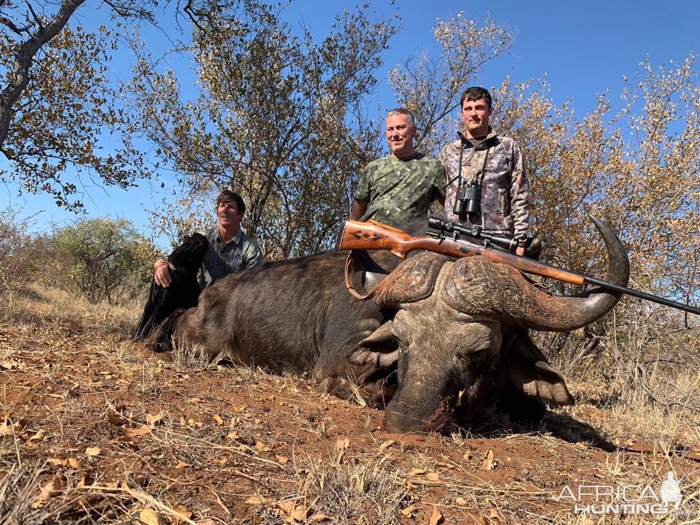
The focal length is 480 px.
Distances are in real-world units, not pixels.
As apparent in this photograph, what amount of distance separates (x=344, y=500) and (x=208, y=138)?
7.96 m

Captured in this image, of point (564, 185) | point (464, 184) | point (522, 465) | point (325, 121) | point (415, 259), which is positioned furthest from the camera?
point (325, 121)

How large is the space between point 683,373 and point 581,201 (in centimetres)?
283

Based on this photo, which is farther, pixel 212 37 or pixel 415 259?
pixel 212 37

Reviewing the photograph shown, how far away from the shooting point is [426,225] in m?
4.31

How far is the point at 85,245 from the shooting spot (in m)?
13.1

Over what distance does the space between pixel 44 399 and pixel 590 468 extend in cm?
312

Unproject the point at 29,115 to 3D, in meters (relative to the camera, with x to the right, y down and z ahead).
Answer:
(-4.84, -2.23, 7.23)

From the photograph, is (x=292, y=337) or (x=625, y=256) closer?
(x=625, y=256)

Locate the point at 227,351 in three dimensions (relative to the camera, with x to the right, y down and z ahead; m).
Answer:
(-1.39, 1.01, 5.44)

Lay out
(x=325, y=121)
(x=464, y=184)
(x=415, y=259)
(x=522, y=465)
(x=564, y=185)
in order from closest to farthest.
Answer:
1. (x=522, y=465)
2. (x=415, y=259)
3. (x=464, y=184)
4. (x=564, y=185)
5. (x=325, y=121)

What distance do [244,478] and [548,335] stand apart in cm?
612

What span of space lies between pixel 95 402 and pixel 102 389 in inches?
11.4

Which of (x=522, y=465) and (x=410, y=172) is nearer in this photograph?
(x=522, y=465)

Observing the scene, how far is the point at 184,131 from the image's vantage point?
8867mm

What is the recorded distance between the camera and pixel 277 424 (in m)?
2.82

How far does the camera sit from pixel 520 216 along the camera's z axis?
456 cm

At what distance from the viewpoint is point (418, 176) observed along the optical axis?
5137 millimetres

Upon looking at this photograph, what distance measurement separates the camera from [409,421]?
288 cm

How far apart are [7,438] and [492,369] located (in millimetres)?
2745

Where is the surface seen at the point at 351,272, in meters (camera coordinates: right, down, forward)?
(0.01, 0.08, 4.08)

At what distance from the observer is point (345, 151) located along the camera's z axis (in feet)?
31.1

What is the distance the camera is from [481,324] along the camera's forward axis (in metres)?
3.06
